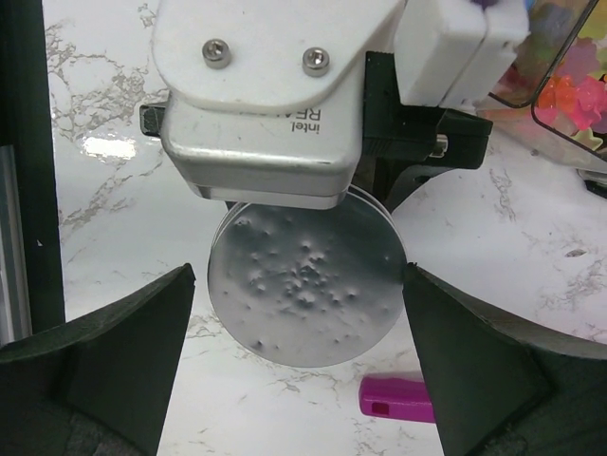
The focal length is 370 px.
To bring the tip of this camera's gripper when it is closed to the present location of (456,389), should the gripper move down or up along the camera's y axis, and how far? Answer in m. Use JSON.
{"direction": "down", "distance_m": 0.023}

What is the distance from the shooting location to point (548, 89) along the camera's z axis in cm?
21.2

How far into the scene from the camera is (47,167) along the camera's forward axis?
0.801 feet

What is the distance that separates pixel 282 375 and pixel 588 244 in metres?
0.24

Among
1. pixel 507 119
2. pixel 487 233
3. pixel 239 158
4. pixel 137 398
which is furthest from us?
pixel 487 233

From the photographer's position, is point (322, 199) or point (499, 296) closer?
point (322, 199)

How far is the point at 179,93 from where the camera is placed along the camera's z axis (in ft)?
0.25

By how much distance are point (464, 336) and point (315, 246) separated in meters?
0.07

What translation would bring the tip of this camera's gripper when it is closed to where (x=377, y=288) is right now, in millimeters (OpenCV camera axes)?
(33, 4, 4)

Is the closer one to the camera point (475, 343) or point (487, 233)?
point (475, 343)

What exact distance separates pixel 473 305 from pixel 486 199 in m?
0.17

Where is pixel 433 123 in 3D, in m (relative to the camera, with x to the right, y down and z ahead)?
(0.029, -0.023, 0.080)

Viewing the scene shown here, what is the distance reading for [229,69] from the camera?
75 mm

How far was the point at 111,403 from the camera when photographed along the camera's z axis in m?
0.09

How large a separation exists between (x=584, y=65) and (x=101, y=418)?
280mm

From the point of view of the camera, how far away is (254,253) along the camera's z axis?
150 mm

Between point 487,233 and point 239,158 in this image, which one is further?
point 487,233

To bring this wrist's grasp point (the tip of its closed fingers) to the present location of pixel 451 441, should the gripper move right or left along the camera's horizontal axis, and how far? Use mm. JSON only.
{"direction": "right", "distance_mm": 44}

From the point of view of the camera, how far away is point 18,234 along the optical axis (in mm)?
264

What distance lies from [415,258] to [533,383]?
196 mm

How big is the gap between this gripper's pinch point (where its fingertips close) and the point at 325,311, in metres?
0.02

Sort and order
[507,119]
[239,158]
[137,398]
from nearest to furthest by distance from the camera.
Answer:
[239,158], [137,398], [507,119]

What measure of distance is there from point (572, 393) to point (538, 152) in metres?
0.23

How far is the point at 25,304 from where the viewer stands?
0.28m

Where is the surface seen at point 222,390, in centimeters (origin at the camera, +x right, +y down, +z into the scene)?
(-6.2, 12.6, 28.8)

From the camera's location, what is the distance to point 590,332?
27.7 centimetres

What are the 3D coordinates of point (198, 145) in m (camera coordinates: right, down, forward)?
(-0.021, -0.017, 0.075)
